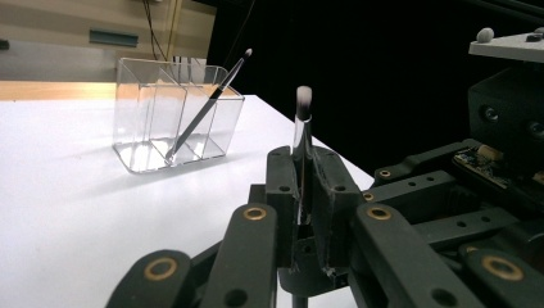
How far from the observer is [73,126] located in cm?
31.7

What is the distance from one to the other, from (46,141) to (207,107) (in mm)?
166

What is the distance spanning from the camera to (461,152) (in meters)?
0.146

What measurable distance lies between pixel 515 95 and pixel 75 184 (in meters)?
0.319

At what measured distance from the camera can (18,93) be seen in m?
0.361

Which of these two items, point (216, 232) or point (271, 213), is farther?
point (216, 232)

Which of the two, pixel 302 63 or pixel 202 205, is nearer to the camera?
pixel 202 205

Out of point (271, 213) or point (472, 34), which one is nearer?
point (271, 213)

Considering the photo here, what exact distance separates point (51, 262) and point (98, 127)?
0.183 m

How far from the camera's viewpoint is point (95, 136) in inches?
12.40

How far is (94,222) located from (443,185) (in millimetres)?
250

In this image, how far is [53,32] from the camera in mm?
1163

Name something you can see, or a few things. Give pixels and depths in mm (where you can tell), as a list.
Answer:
- clear organizer [148, 121]
- small brush [303, 121]: 96 mm

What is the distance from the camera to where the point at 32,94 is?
369mm

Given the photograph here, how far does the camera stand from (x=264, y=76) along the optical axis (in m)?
1.360

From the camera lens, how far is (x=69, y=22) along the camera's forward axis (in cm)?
117.8

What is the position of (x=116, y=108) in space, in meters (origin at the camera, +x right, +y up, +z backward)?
(-0.161, 0.047, -0.285)

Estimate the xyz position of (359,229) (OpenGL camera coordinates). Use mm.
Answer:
(22, -19, -69)
